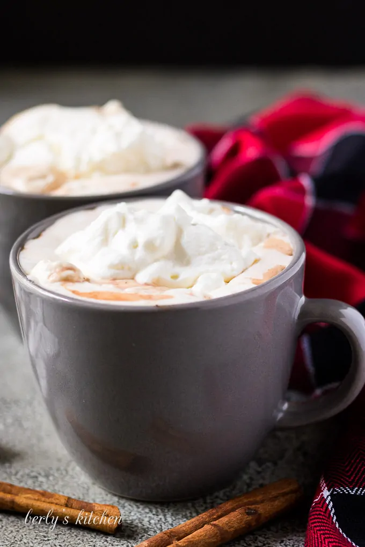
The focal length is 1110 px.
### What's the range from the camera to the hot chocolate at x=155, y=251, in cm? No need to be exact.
36 cm.

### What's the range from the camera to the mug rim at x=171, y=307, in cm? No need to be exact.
34 cm.

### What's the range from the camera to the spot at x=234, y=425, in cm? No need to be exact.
37 cm.

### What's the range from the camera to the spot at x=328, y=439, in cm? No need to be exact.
41 cm.

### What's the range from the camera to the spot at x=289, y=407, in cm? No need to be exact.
40 cm.

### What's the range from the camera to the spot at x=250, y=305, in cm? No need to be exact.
35 cm.

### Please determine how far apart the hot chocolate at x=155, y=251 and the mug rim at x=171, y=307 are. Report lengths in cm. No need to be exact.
3 cm.

